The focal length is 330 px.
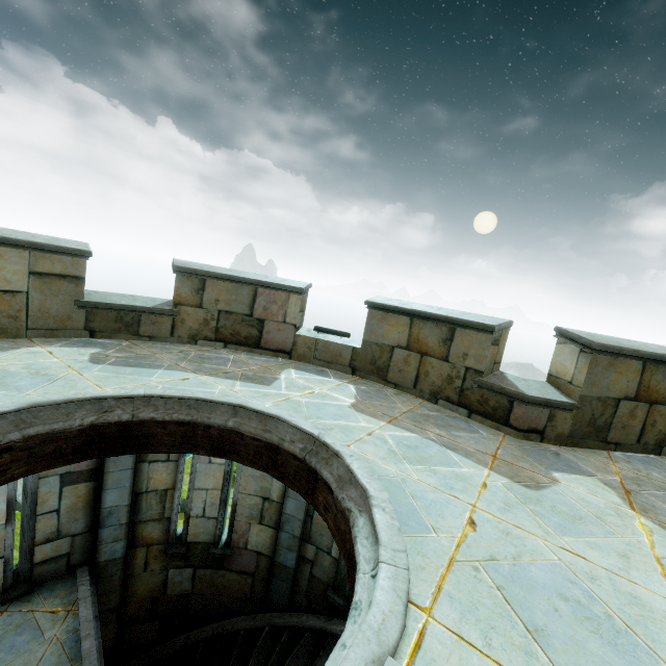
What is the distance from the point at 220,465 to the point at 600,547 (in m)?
6.27

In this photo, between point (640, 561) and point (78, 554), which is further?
point (78, 554)

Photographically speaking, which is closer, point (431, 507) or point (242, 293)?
point (431, 507)

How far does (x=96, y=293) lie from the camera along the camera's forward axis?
575 centimetres

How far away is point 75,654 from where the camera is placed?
16.3 feet

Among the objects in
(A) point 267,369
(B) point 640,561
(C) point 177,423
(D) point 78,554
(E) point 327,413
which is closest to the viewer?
(B) point 640,561

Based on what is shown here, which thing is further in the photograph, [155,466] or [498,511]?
[155,466]

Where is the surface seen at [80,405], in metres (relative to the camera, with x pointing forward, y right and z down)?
(3.29, -2.49, 0.71)

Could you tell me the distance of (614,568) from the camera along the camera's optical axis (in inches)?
91.1

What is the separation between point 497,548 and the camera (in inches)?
90.6

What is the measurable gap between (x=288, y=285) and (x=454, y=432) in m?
3.81

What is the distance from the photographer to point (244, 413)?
3.81 meters

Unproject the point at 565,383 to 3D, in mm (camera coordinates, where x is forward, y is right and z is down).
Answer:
(4648, 3247, 705)

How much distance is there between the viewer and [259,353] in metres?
6.57

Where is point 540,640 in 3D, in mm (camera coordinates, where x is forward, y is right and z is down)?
(1691, 1054, 1562)

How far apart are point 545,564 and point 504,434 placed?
252cm

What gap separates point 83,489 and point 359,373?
5377 mm

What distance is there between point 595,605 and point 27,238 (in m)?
7.18

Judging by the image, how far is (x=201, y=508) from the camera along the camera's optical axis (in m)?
6.97

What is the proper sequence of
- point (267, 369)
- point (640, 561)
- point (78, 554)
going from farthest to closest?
point (78, 554), point (267, 369), point (640, 561)

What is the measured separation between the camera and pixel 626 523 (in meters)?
2.91

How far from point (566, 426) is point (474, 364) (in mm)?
1389

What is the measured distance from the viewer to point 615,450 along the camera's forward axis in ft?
15.4
